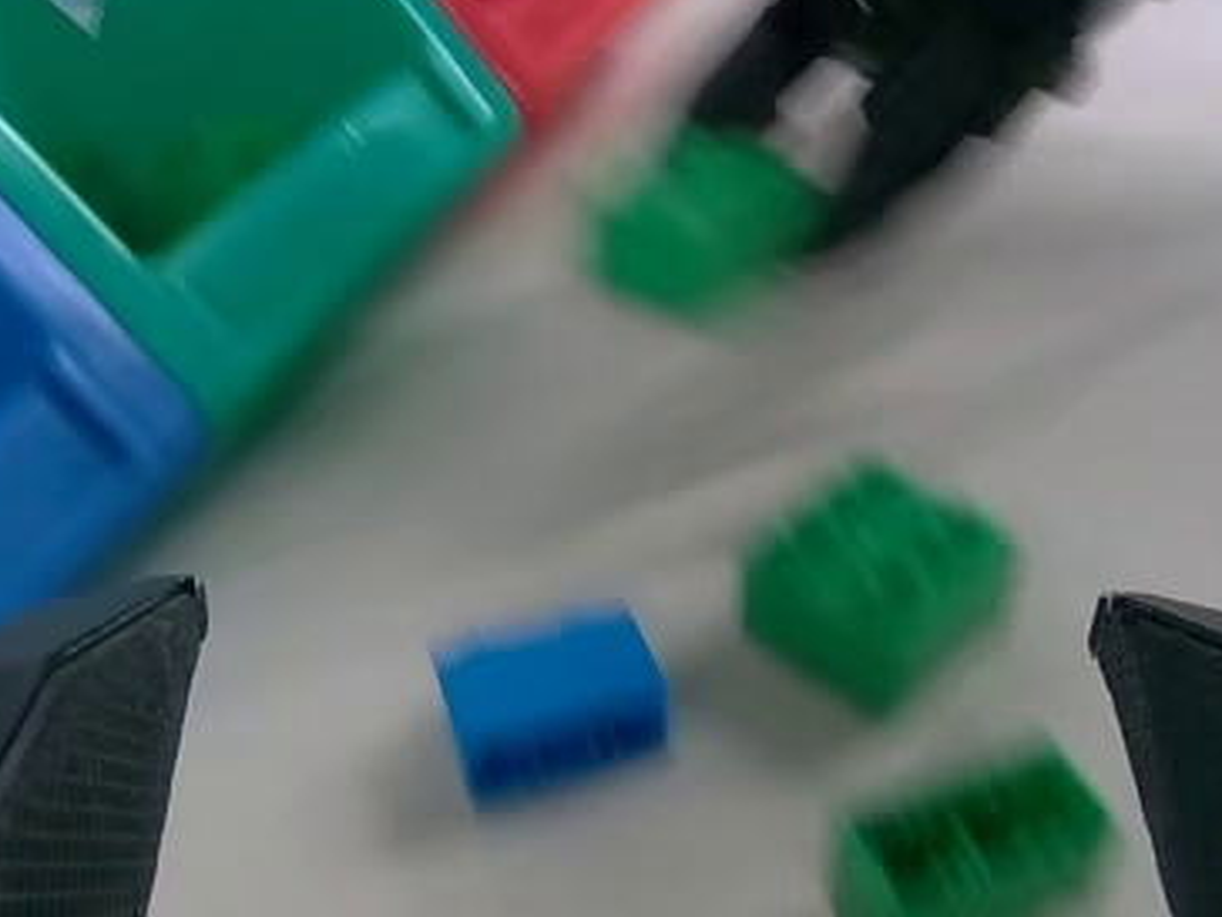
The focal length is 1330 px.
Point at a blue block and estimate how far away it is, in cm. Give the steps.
Position in the image: (565, 696)
Edge pixels: (454, 727), (662, 675)
Size in pixels = sqrt((662 - 454)^2 + (727 - 675)^2) = 214 px
True size ≈ 3.2 cm
Distance from the camera = focal length * true size / size in pixels = 1330 * 3.2 / 214 = 19.9 cm
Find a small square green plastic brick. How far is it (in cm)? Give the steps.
Position in the image: (871, 586)
Edge pixels: (787, 659), (963, 504)
Size in pixels = sqrt((963 - 787)^2 + (659 - 504)^2) = 235 px
True size ≈ 3.7 cm
Distance from the camera = focal length * true size / size in pixels = 1330 * 3.7 / 235 = 20.9 cm
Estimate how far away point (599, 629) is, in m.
0.20
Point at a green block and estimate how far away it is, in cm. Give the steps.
Position in the image: (730, 209)
Edge pixels: (632, 297), (774, 155)
Size in pixels = sqrt((774 - 632)^2 + (297 - 155)^2) = 201 px
True size ≈ 4.3 cm
Distance from the camera = focal length * true size / size in pixels = 1330 * 4.3 / 201 = 28.5 cm
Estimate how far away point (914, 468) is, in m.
0.25
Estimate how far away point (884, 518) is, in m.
0.21
